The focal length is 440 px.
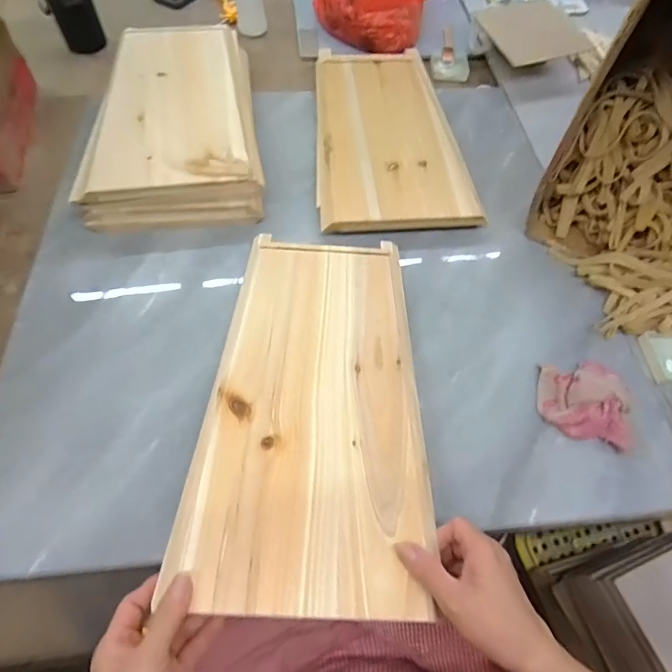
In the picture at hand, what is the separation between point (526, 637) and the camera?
0.332 metres

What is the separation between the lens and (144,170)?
0.603 m

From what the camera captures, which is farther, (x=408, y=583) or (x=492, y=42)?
(x=492, y=42)

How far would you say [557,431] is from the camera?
0.514 m

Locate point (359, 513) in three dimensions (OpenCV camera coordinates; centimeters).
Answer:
(2.2, 16.7, 41.4)

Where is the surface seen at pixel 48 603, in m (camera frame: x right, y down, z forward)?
(-0.628, 0.582, 0.956)

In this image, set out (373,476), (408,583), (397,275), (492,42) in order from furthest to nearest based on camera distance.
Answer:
(492,42) → (397,275) → (373,476) → (408,583)

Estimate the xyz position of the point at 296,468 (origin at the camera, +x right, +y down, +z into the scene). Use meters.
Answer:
(-0.039, 0.130, 0.433)

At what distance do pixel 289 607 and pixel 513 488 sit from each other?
0.269 m

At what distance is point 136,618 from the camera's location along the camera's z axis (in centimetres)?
37.3

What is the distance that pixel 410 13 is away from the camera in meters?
0.893

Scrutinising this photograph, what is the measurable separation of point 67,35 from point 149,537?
3.124 feet

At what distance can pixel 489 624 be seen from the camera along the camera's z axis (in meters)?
0.339

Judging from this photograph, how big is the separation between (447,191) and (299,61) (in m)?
0.478

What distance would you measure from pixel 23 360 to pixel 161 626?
0.353 m

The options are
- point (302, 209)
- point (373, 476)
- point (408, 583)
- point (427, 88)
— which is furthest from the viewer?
point (427, 88)

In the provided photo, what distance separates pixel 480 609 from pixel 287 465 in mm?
203

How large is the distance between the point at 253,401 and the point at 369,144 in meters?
0.470

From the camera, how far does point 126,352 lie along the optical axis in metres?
0.550

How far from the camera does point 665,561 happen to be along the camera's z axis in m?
0.577

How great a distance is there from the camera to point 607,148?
1.886 ft

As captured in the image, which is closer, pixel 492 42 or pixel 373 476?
pixel 373 476

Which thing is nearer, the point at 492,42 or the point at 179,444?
the point at 179,444
